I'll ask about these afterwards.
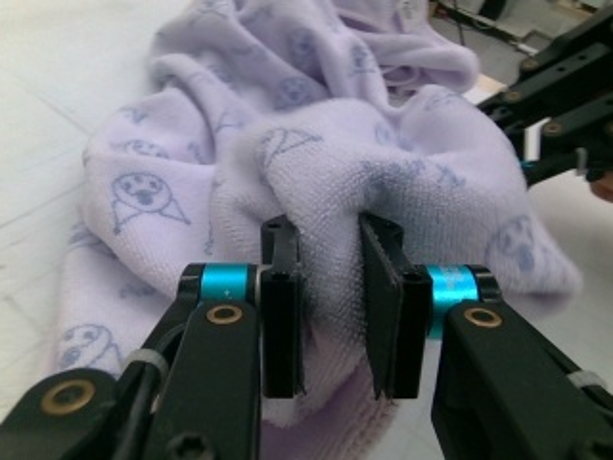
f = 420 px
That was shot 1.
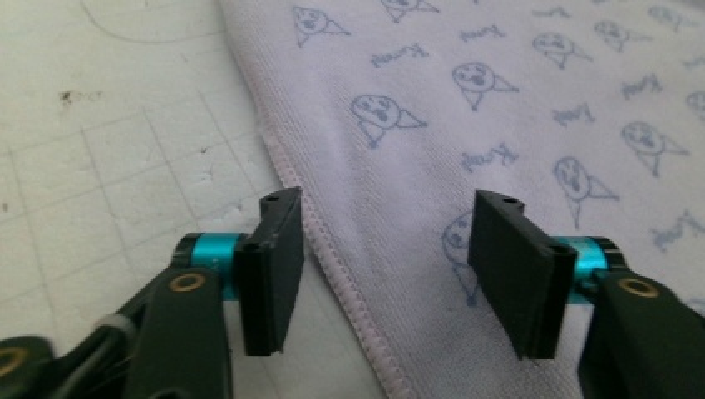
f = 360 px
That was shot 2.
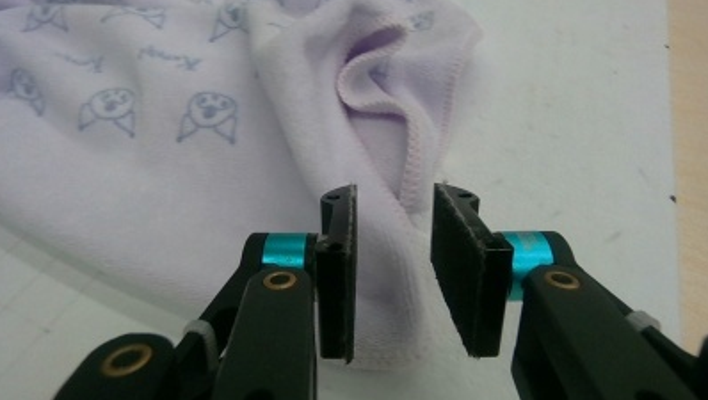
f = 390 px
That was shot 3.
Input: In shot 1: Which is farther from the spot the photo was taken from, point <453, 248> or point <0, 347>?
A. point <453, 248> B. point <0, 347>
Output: B.
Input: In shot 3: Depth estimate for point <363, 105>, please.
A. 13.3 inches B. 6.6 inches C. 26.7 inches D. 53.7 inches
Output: B.
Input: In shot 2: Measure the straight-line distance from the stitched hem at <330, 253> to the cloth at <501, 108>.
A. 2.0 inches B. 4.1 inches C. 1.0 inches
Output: B.
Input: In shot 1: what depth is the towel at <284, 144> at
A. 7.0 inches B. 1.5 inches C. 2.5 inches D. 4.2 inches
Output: D.
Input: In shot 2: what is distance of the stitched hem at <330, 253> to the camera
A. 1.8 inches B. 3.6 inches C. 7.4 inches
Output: B.
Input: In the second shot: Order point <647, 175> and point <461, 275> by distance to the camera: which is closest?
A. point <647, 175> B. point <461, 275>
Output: B.
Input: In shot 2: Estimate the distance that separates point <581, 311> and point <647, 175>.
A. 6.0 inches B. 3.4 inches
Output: B.
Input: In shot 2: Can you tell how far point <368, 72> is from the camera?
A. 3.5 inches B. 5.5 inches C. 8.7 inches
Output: B.
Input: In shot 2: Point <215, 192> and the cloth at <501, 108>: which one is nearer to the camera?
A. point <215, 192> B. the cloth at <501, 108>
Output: A.
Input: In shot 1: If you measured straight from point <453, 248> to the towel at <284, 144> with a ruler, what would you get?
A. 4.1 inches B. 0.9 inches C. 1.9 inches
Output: C.
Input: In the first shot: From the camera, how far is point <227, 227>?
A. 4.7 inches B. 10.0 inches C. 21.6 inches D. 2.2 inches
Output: A.
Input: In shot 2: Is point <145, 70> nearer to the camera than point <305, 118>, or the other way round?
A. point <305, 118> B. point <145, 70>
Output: A.
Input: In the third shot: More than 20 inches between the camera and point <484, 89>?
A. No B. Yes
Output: A.
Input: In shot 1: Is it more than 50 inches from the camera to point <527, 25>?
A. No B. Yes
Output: B.
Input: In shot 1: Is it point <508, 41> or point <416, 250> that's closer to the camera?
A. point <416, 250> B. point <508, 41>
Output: A.
